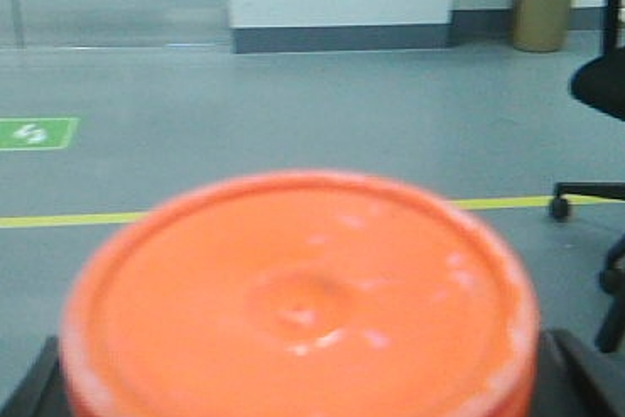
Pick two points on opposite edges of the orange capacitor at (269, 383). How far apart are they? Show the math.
Real size ~ 4.2 cm
Opposite edges: (66, 383), (534, 383)
Size in the image = 534 - 66 = 468 px
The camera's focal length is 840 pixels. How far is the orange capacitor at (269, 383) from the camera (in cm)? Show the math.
Depth = focal length * real size / size in the image = 840 * 4.2 / 468 = 7.5 cm
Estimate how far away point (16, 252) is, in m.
2.107
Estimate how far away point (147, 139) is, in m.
2.770
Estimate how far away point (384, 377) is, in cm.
7.4
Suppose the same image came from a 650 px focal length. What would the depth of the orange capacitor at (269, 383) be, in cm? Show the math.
Depth = focal length * real size / size in the image = 650 * 4.2 / 468 = 5.8 cm
